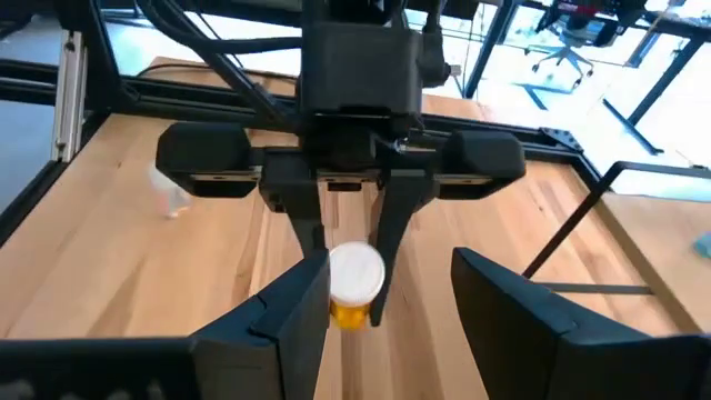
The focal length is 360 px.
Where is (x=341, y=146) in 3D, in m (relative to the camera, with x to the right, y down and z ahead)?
(-0.011, -0.027, 0.177)

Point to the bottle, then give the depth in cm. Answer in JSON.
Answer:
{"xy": [356, 277], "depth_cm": 15.0}

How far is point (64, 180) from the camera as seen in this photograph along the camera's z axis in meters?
0.394

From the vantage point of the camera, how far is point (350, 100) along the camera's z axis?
13.8 centimetres

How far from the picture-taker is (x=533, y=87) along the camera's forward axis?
304.3 centimetres

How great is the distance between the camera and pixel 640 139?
272.4 cm

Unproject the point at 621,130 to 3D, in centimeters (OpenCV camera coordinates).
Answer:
(200.8, -54.9, 277.2)

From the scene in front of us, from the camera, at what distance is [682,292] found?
9.49 inches

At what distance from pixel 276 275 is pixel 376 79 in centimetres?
27.0

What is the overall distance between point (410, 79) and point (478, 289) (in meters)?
0.088

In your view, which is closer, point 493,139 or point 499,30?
point 493,139

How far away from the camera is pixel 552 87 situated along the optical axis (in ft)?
10.218

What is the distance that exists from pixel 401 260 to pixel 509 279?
32.5 centimetres

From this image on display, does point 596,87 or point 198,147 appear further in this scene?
point 596,87

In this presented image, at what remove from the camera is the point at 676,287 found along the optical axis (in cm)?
24.4

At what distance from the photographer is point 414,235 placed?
1.427 ft

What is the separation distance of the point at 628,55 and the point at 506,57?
99.4cm
